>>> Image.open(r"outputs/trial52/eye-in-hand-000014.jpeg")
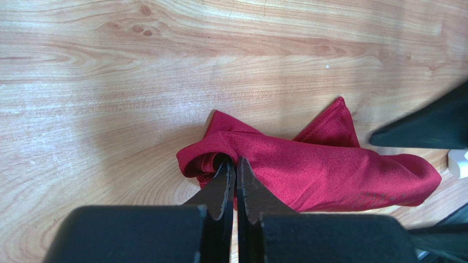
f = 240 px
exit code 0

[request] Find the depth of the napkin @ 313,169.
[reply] Its depth is about 6.6 inches.
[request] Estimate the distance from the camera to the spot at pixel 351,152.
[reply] About 7.3 inches.
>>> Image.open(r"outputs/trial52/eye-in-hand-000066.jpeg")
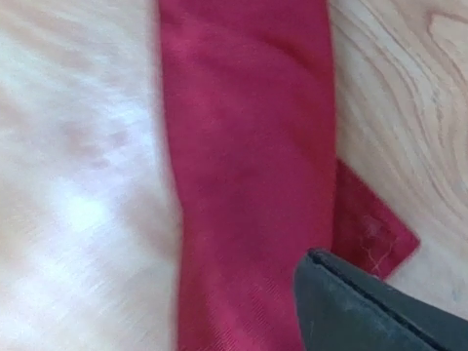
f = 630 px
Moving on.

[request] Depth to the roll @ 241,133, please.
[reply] Depth: 8.4 inches.
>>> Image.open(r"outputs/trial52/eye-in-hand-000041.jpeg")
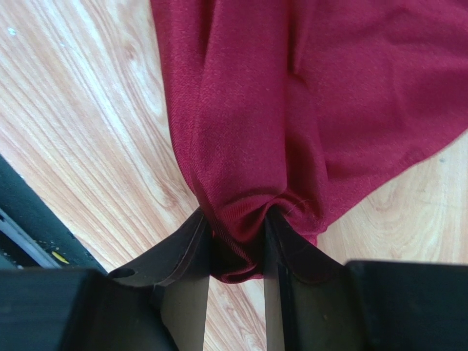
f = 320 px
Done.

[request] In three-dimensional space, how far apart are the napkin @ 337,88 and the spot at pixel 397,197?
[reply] 3.1 inches
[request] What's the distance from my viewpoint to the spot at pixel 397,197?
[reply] Estimated at 6.9 inches.
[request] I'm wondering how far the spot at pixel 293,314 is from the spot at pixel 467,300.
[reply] Best guess: 1.1 inches.
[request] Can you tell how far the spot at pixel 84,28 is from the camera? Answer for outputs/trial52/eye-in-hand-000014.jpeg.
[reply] Somewhere near 4.5 inches.
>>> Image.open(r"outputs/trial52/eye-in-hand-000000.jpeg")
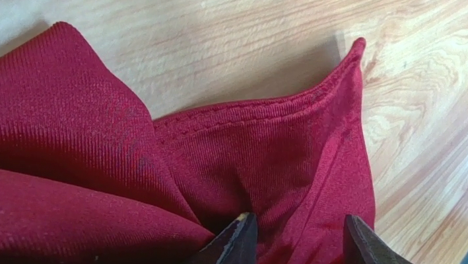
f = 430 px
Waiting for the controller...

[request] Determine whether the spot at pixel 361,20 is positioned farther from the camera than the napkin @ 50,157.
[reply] yes
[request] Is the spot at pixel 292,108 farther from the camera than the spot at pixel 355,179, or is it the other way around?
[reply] The spot at pixel 355,179 sits farther back.
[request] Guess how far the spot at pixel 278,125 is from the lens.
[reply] Close to 5.9 inches.
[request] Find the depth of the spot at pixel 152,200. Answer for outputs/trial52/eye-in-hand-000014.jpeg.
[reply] Estimated at 5.7 inches.
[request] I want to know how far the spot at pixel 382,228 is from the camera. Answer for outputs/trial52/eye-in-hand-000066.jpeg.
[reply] Around 8.8 inches.
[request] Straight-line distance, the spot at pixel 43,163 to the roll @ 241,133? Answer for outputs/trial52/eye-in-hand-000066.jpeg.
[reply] About 3.1 inches apart.
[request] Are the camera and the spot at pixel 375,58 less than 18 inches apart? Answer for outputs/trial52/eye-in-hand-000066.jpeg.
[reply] yes
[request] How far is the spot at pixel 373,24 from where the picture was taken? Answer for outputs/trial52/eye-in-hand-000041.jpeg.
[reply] Approximately 4.9 inches.
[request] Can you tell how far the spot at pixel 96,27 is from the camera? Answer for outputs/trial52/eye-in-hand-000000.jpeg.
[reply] It's 4.3 inches away.
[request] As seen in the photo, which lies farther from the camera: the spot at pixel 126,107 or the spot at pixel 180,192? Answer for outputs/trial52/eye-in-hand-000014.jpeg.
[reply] The more distant is the spot at pixel 180,192.
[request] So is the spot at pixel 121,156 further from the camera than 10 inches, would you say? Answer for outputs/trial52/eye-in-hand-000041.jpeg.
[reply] no
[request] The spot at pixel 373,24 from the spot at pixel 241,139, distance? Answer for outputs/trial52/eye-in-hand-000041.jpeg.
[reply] Roughly 2.8 inches.
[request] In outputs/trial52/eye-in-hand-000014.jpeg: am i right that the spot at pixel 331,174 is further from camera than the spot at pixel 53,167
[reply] yes
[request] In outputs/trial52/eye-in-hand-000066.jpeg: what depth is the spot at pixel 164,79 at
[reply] Estimated at 8.7 inches.
